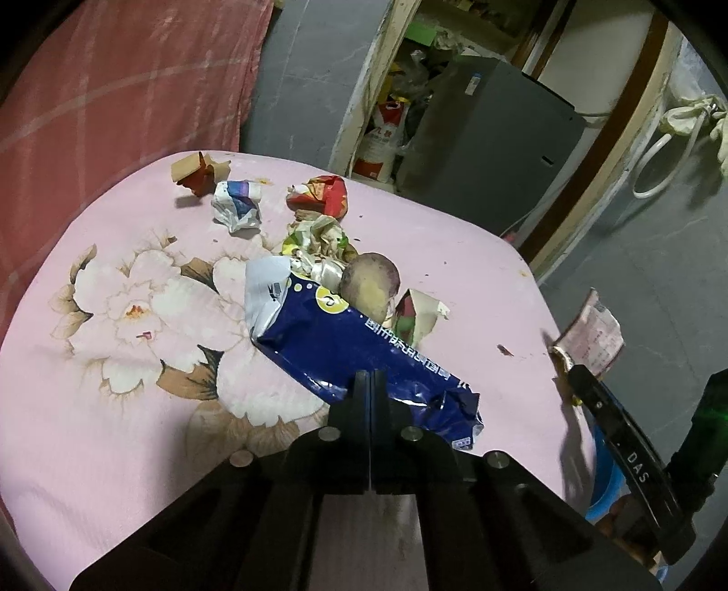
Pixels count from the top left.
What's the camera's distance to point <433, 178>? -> 97 centimetres
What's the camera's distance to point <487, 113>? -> 72 centimetres
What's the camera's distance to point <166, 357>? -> 10 centimetres
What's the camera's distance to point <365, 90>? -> 45 centimetres
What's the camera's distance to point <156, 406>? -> 9 centimetres
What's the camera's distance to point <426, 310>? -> 14 centimetres
